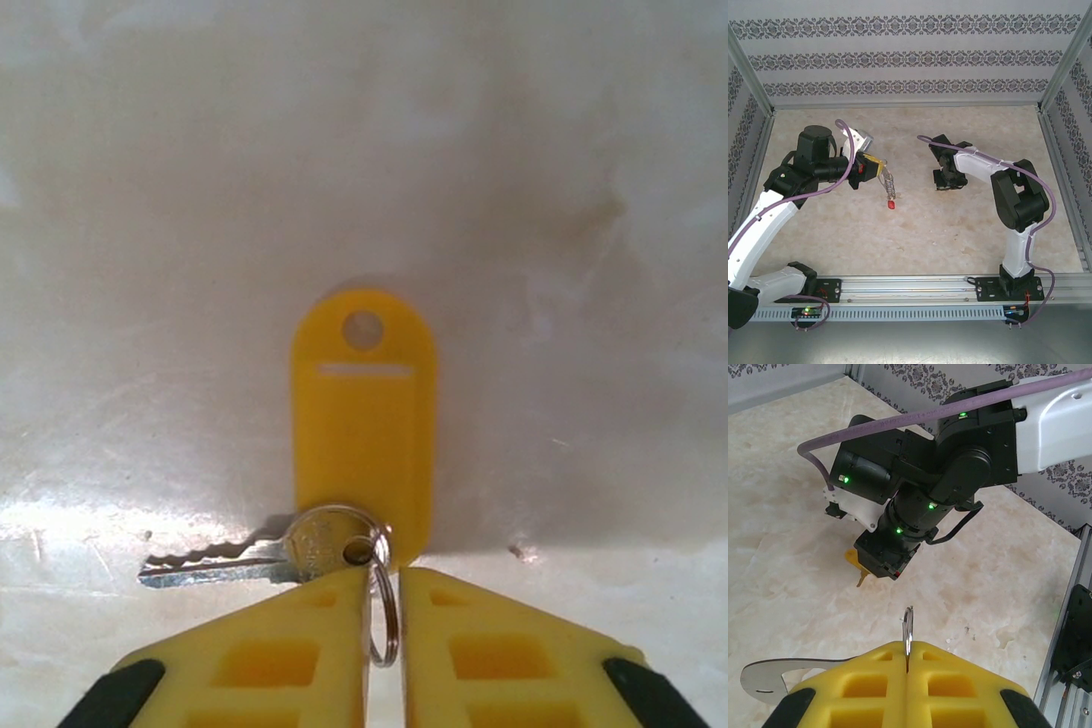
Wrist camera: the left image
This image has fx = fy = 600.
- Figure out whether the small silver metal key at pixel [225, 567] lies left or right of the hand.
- Should be left.
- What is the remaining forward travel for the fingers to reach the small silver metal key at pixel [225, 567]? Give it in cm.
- The small silver metal key at pixel [225, 567] is 0.9 centimeters ahead.
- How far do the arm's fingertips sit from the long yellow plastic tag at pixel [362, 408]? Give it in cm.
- I estimate 3.0 centimeters.
